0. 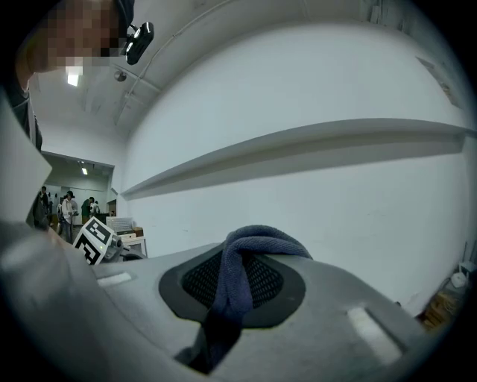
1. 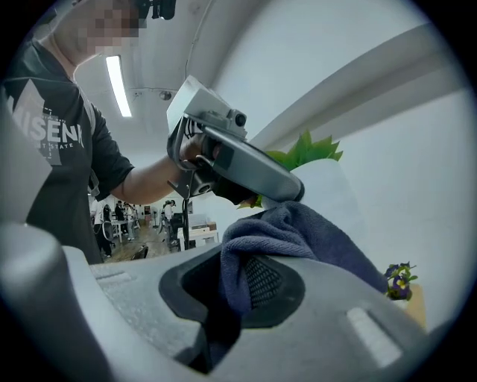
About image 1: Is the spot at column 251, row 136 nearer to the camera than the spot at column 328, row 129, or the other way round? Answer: the spot at column 328, row 129
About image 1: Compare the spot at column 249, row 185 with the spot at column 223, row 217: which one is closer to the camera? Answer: the spot at column 249, row 185
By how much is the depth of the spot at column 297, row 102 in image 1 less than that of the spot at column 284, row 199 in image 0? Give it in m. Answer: 0.204 meters
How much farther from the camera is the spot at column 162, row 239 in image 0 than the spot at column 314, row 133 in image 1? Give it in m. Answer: 0.575 meters
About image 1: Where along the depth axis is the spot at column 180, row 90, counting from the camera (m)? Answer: 0.116 meters
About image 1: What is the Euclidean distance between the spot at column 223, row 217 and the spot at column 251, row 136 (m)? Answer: 1.065 meters
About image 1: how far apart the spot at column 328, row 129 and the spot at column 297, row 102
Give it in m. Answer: 0.180 meters
